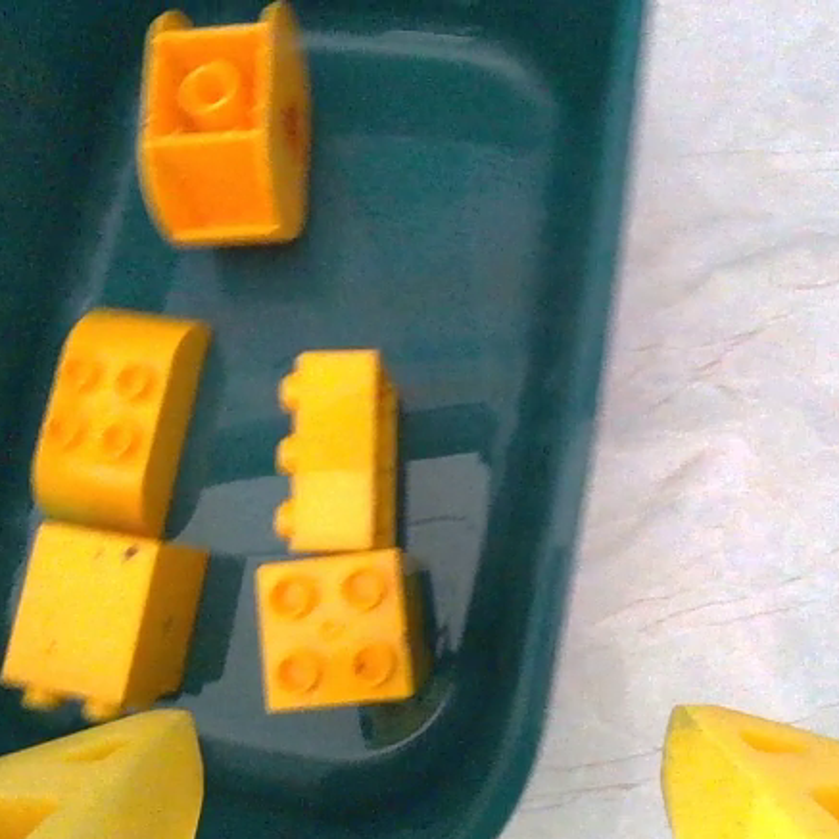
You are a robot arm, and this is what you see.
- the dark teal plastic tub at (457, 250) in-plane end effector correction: 0.9 centimeters to the right / 3.2 centimeters up
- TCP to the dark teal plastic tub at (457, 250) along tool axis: 15.4 centimeters
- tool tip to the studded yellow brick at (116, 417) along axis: 11.0 centimeters
